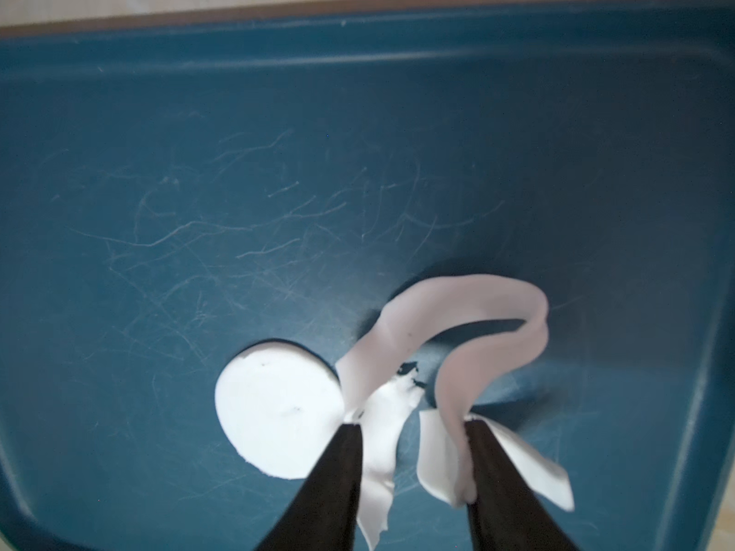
Query: If the robot's leftward approach in the camera view was meant to end in line with the round white dumpling wrapper, which error did it make, stopped short or overshot?
Result: Stopped short
Query: If the gripper's shell got scuffed by the round white dumpling wrapper, which side, right or left in the camera's view, would the scuff most likely be on?
Result: Left
Query: Which side should I shove the blue tray at column 217, row 182 from, right or left, so it slides out of the frame across the more distant side edge?
Result: Left
